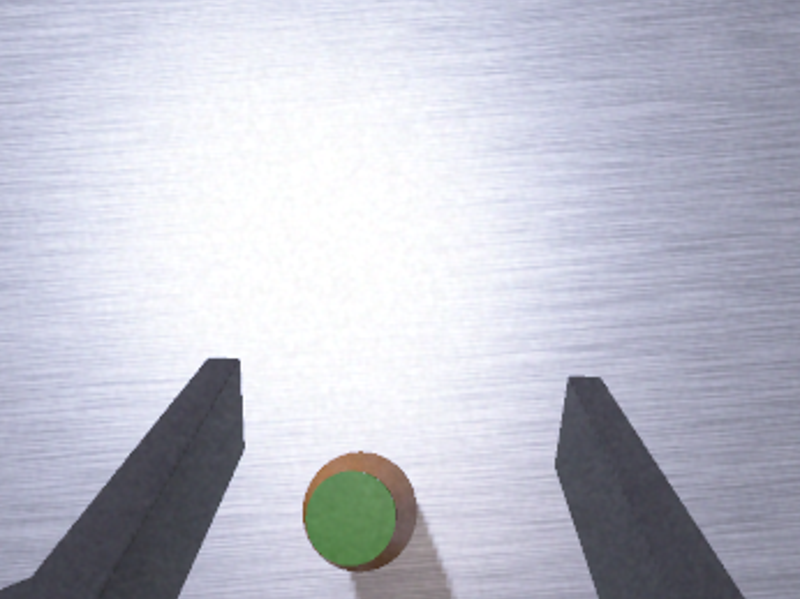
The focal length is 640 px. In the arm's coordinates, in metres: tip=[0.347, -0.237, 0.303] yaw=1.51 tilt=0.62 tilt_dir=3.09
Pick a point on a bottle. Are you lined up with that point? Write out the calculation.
Bottle: at (359, 512)
Going straight down, the gripper lands at: (404, 457)
Gap right in the image: about -0.014 m
Gap up in the image: about -0.023 m
Image right, in the arm's axes = (cos(yaw), sin(yaw)) = (cos(1.51), sin(1.51)) = (0.061, 0.998)
Image up, in the arm's axes = (-sin(yaw), cos(yaw)) = (-0.998, 0.061)
Move = gap right * image right + gap up * image up = -0.014 * (0.061, 0.998) + (-0.023) * (-0.998, 0.061) = (0.022, -0.015) m
Goal = tip + move = (0.347, -0.237) + (0.022, -0.015) = (0.369, -0.252) m
Length of the move = sqrt(0.022^2 + (-0.015)^2) = 0.027 m
Lined up (within 0.02 m)? 0.027 >= 0.02, so no
